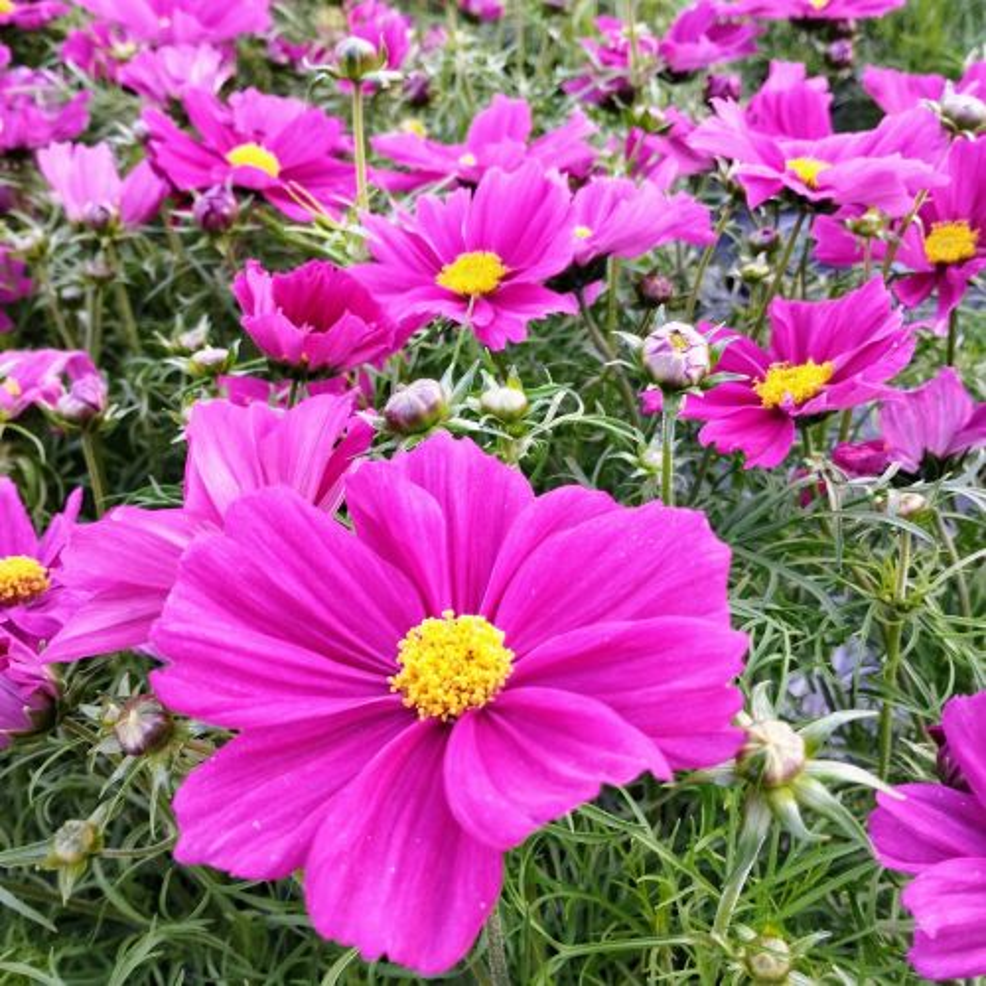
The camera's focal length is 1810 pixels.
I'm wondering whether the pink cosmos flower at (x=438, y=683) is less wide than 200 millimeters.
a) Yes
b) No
a
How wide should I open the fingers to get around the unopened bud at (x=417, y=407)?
10 millimeters
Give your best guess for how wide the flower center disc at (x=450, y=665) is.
16 millimeters
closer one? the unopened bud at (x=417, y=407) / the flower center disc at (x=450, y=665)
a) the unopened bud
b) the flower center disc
b
